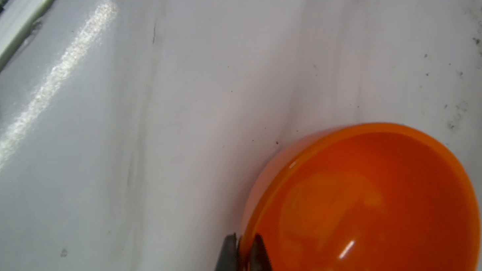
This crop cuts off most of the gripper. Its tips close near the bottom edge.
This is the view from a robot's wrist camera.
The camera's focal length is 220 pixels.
Q1. is it lined up with the glossy orange bowl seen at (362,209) within 4 centimeters or not
Reply YES or NO.
A1. NO

Q2. Teleop check — nudging the hand 2 centimeters forward, would it still be short of the glossy orange bowl? Reply YES or NO.
A2. YES

